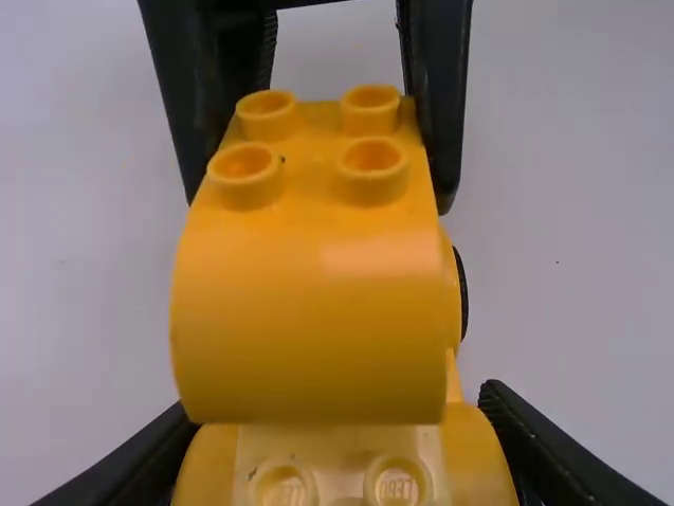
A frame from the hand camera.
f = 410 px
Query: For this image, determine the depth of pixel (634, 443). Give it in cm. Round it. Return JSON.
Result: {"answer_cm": 10}
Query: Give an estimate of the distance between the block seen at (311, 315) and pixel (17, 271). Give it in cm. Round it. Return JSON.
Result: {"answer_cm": 14}
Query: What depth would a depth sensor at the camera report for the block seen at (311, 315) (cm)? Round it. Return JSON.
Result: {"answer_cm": 5}
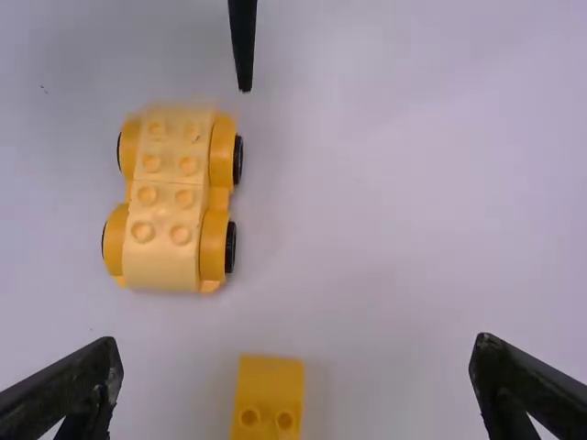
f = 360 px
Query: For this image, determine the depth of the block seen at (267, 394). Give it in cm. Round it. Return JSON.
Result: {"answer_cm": 16}
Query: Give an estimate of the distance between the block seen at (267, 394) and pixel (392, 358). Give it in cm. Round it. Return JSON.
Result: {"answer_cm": 7}
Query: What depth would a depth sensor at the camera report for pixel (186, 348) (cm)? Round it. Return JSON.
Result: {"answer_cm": 18}
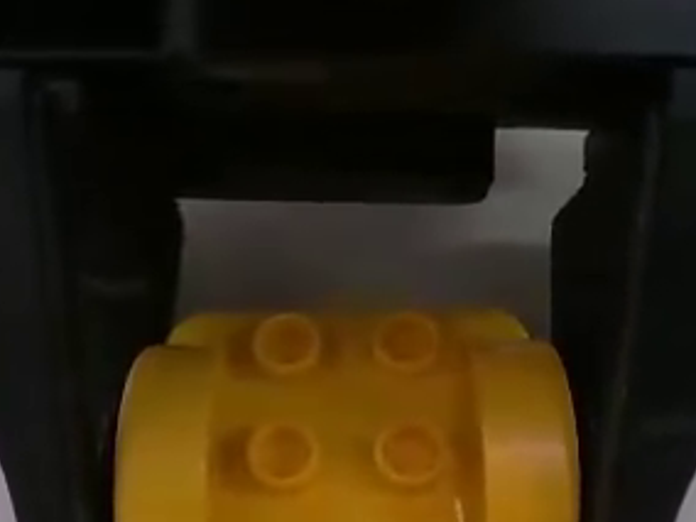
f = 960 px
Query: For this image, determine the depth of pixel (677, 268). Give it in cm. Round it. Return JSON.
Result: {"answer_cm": 10}
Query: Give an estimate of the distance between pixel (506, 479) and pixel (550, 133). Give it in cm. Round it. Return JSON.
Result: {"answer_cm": 9}
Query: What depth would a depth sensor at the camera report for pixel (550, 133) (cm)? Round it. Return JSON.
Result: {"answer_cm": 19}
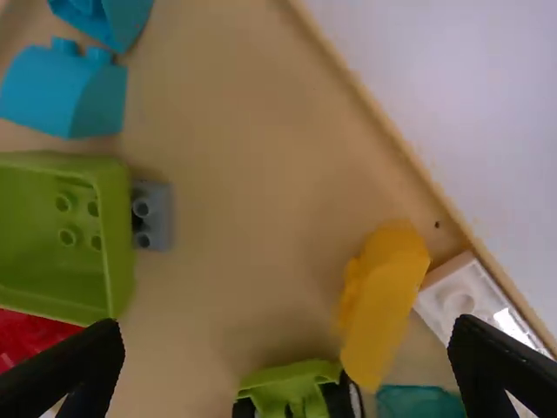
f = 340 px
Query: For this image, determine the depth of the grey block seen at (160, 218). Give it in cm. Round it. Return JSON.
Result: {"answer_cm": 16}
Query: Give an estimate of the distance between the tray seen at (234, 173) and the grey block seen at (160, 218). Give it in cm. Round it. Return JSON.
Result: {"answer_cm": 4}
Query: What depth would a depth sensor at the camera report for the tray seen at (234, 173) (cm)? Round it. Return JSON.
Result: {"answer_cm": 15}
